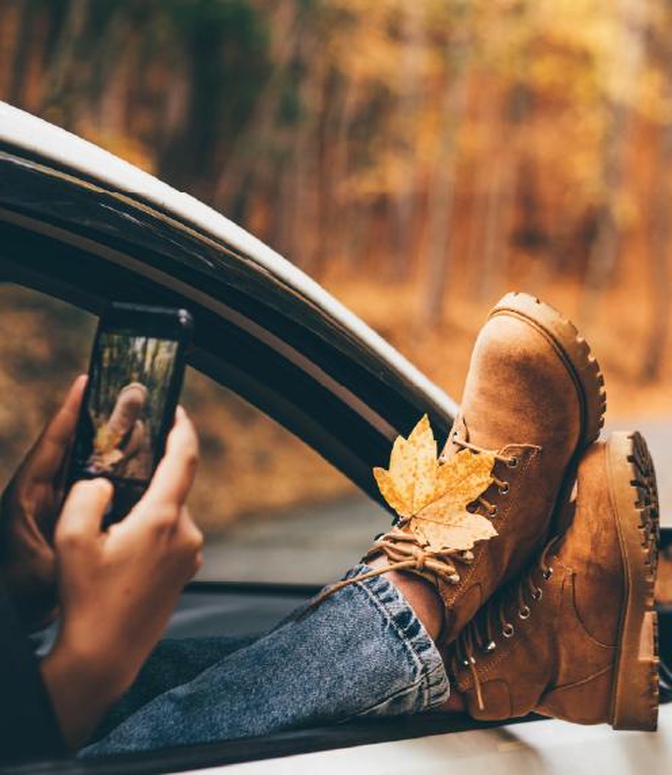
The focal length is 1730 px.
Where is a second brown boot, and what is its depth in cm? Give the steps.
Position in the image: (577, 610)
Edge pixels: (526, 713), (645, 445)
Size in the image = sqrt((645 - 526)**2 + (713 - 445)**2) = 293 px
Physical size ~ 21.0 cm
Distance = focal length * physical size / size in the image = 1730 * 21.0 / 293 = 124.0 cm
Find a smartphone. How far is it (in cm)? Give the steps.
Position in the image: (130, 399)
Edge pixels: (106, 523), (152, 306)
Size in the image = sqrt((152 - 106)**2 + (523 - 306)**2) = 222 px
Physical size ~ 14.5 cm
Distance = focal length * physical size / size in the image = 1730 * 14.5 / 222 = 113.0 cm
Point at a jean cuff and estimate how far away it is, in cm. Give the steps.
Position in the image: (408, 636)
Edge pixels: (366, 565), (446, 699)
Size in the image = sqrt((446 - 366)**2 + (699 - 565)**2) = 156 px
Physical size ~ 10.9 cm
Distance = focal length * physical size / size in the image = 1730 * 10.9 / 156 = 120.9 cm
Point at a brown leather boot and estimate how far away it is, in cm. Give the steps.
Position in the image: (526, 442)
Edge pixels: (439, 645), (561, 317)
Size in the image = sqrt((561 - 439)**2 + (645 - 317)**2) = 350 px
Physical size ~ 25.3 cm
Distance = focal length * physical size / size in the image = 1730 * 25.3 / 350 = 125.1 cm
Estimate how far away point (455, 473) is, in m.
1.255
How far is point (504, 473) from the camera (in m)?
1.255
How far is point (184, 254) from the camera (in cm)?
118.0
